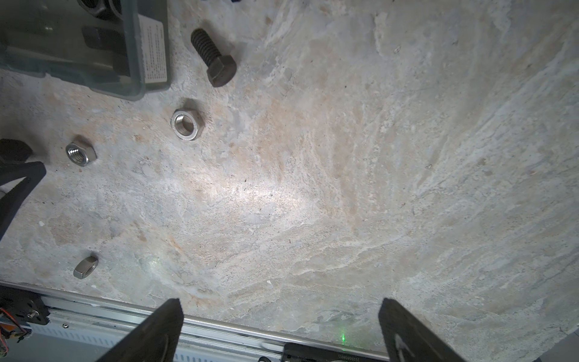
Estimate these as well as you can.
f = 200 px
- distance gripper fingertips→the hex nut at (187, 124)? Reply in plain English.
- Measured from the fingertips, the hex nut at (187, 124) is 0.166 metres away.
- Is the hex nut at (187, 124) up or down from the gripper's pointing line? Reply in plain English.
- In the gripper's own frame, pointing straight at the hex nut at (187, 124) requires the gripper to move up.
